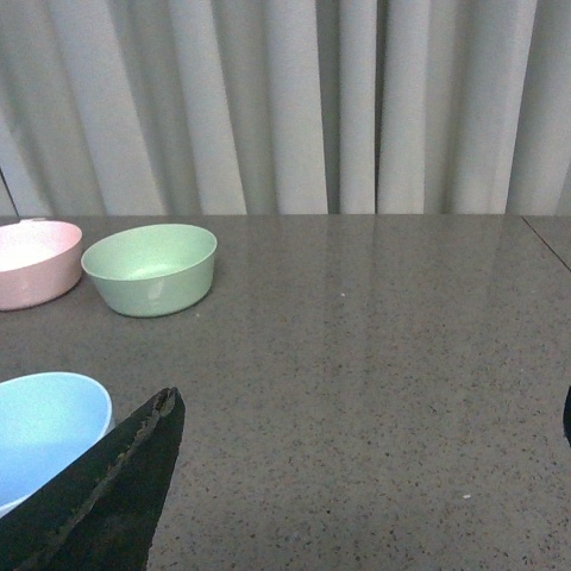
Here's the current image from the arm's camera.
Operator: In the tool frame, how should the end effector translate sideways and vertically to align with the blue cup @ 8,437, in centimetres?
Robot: left by 16.2 / down by 10.8
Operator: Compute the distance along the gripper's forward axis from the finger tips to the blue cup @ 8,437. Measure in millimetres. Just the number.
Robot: 87
